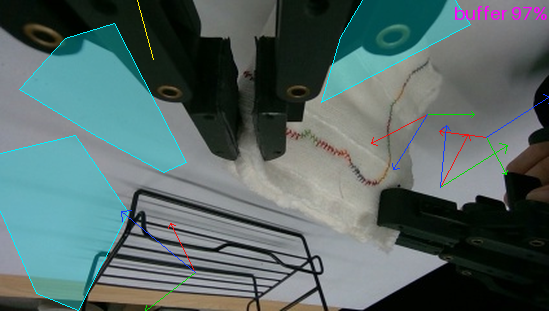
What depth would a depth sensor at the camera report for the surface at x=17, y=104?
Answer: I'd estimate 17.2 centimetres.
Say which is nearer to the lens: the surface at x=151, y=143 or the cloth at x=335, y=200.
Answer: The cloth at x=335, y=200 is closer.
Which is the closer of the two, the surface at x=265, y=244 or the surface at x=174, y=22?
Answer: The surface at x=174, y=22, by the look of it.
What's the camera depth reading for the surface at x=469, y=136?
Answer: The depth is 28.1 centimetres.
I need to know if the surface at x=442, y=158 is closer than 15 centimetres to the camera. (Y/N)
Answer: N.
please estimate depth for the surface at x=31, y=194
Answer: About 22.2 centimetres.
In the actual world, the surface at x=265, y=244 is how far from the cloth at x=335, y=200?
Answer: Just about 21.8 centimetres.
